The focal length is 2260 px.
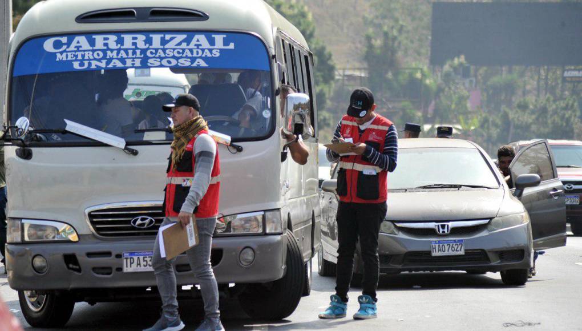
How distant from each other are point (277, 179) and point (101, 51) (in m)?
1.63

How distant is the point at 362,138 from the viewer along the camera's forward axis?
1791 cm

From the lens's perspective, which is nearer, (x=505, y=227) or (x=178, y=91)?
(x=178, y=91)

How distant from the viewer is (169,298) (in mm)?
15664

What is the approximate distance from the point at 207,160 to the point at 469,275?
34.3 ft

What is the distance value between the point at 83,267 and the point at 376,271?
8.81 feet

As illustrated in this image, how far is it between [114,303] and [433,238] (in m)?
3.24

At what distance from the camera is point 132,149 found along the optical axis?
1620cm

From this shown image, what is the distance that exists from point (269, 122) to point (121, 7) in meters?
1.47

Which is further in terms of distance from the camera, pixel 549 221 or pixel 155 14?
pixel 549 221

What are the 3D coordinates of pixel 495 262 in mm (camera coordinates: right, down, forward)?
(1958, 926, 21672)

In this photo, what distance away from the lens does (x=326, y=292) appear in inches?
881

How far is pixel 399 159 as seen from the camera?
2475 centimetres

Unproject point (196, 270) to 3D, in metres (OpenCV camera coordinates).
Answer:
(-0.64, 0.72, 15.46)

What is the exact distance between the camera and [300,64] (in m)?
21.9

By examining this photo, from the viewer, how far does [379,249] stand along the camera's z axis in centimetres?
2152

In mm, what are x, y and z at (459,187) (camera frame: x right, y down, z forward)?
(1742, 227, 23391)

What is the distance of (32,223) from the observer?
1648 cm

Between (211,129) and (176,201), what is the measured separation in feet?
4.50

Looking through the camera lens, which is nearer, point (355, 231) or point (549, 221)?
point (355, 231)

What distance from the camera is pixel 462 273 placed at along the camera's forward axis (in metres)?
26.0
